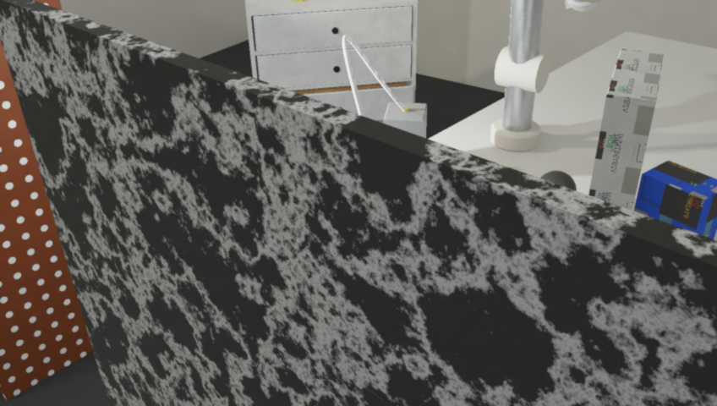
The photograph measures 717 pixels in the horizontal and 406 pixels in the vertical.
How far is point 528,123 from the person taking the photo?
1.326 metres

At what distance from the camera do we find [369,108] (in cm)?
280.5

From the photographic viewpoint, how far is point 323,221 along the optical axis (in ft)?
1.490

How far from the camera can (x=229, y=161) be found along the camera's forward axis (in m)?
0.506

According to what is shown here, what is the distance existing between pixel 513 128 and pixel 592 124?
0.219 m

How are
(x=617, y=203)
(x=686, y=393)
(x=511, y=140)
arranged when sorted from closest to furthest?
(x=686, y=393) → (x=617, y=203) → (x=511, y=140)

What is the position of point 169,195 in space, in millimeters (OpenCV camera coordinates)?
(-166, -6, 597)

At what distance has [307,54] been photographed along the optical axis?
2.697 m

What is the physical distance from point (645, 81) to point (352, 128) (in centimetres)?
58.4

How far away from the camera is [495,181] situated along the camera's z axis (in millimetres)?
343

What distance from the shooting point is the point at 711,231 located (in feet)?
3.041

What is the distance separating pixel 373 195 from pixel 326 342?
0.156 m

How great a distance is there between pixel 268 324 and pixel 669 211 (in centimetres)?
61.2

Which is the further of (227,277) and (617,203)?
(617,203)

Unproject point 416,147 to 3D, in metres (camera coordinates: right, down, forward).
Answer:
(0.032, -0.031, 0.378)

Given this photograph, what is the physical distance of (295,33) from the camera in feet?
8.683

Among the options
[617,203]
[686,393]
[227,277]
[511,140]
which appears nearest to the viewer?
[686,393]

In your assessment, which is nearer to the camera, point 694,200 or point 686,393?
point 686,393

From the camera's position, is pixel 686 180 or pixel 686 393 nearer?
pixel 686 393

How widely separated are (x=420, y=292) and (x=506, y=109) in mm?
973

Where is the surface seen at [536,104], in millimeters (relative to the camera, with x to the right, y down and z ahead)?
(402, -223, 1533)

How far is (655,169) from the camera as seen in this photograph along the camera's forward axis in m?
0.937

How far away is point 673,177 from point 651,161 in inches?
15.57
